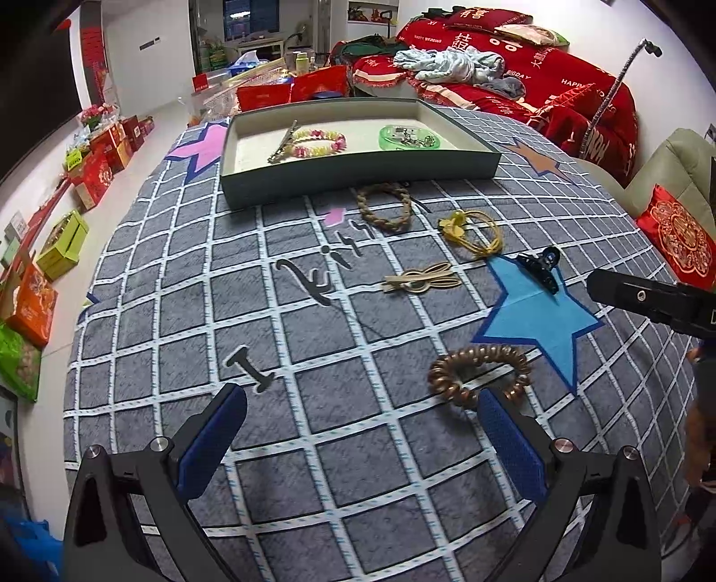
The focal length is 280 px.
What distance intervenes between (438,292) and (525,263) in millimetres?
84

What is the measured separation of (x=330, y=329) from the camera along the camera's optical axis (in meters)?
0.155

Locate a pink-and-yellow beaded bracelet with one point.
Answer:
(316, 143)

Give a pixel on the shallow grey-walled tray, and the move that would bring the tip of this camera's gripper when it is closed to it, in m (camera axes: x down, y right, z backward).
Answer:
(358, 177), offset (-0.149, -0.002, -0.096)

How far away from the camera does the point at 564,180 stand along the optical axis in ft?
1.038

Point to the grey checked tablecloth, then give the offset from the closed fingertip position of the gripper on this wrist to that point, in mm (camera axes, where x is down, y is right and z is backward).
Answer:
(188, 287), offset (-48, -119, -34)

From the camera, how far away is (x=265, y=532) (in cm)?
9.2

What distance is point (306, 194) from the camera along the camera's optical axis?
0.735ft

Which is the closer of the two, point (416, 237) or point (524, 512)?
point (524, 512)

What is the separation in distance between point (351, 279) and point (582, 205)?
359 mm

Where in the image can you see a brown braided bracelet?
(385, 206)

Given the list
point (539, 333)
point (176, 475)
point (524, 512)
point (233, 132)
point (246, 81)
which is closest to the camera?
point (176, 475)

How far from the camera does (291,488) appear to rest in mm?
107

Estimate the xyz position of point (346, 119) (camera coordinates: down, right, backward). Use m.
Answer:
(-0.278, -0.022, -0.342)

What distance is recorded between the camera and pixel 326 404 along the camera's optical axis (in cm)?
13.1

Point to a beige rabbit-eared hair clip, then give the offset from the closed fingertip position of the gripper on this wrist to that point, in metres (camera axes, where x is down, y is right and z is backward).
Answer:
(421, 281), offset (-0.051, 0.039, -0.047)

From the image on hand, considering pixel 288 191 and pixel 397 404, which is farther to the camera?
pixel 288 191

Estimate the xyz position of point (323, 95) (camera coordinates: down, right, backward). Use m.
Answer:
(-0.605, -0.109, -0.617)

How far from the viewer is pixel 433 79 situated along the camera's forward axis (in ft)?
3.626

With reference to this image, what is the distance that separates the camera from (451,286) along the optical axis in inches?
6.97

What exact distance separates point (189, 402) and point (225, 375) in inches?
1.07

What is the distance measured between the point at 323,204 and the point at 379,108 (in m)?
0.257

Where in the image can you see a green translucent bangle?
[410, 138]
